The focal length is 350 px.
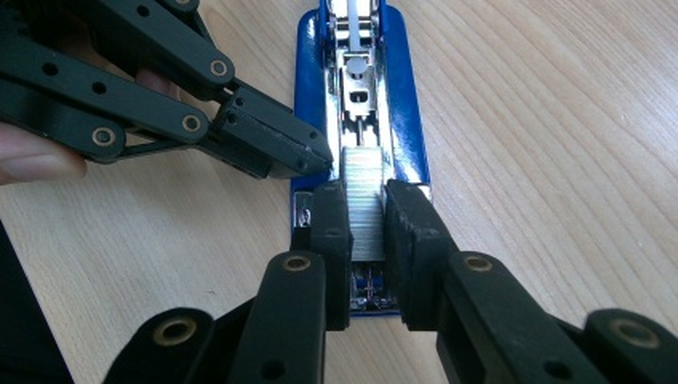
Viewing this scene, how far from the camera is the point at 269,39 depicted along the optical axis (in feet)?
0.544

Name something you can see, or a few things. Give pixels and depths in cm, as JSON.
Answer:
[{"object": "staple strip", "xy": [363, 199], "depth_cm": 9.7}]

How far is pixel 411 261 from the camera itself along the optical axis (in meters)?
0.074

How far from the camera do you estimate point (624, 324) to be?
5.5cm

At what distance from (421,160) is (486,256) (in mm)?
73

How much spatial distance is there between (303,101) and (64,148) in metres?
0.086

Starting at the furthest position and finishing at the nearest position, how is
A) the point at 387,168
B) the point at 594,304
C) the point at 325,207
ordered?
the point at 594,304 → the point at 387,168 → the point at 325,207

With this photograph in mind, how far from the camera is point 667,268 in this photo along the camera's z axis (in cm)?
14.1

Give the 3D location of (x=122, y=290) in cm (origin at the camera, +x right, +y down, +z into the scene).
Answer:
(-9.0, 4.1, 14.5)

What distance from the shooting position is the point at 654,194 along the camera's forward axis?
0.147m

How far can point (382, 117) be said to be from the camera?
4.71 inches

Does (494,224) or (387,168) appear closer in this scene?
(387,168)

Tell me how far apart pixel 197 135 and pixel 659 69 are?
20.1 cm

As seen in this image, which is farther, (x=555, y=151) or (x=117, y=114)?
(x=555, y=151)

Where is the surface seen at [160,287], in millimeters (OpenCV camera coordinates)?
(-74, 40, 145)

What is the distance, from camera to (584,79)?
0.158 m

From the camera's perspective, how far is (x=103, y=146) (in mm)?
87
